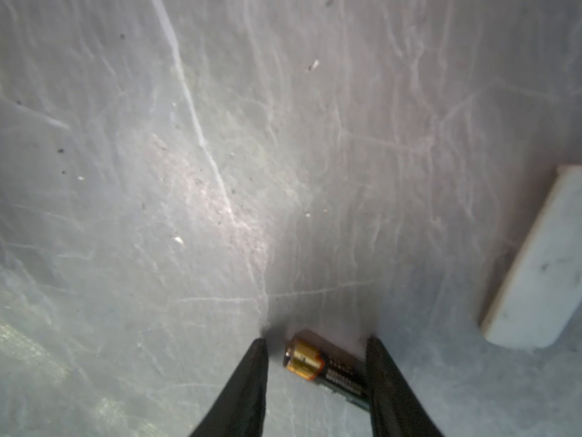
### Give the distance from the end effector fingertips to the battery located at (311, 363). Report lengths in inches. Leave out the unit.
0.2

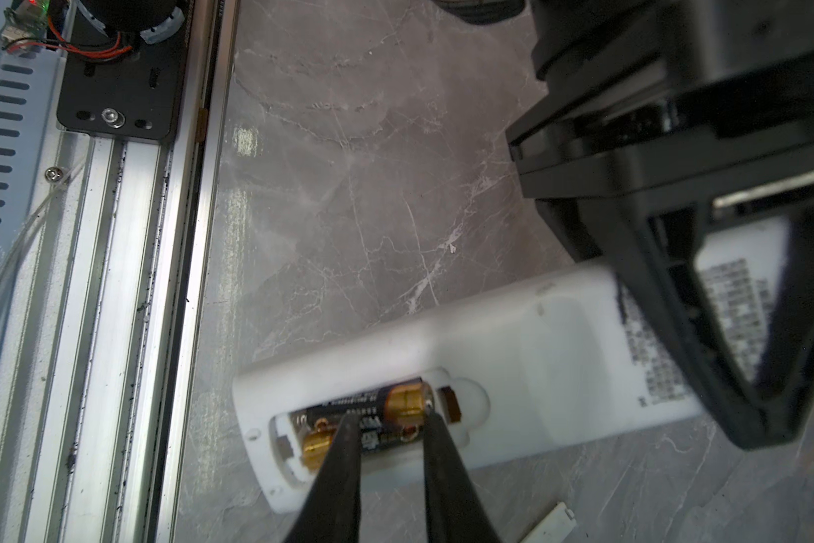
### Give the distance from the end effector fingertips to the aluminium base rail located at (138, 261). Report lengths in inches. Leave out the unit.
9.3

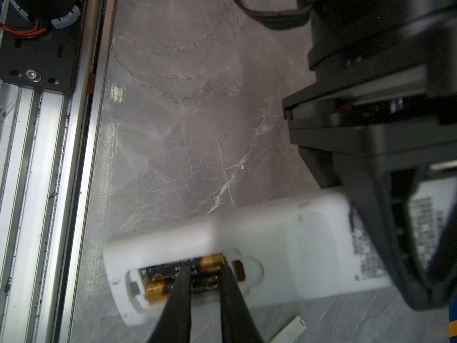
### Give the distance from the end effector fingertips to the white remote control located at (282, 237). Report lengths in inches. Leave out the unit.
1.6

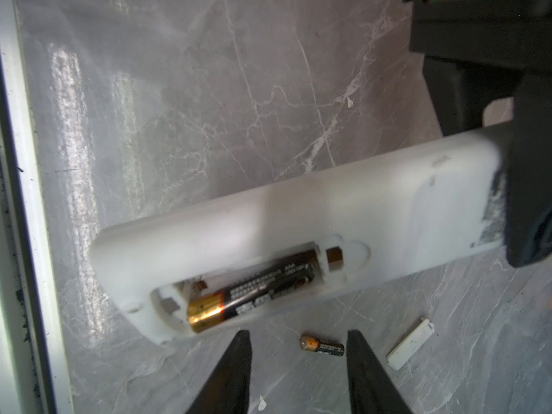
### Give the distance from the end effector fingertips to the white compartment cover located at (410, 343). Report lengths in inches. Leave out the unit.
8.8

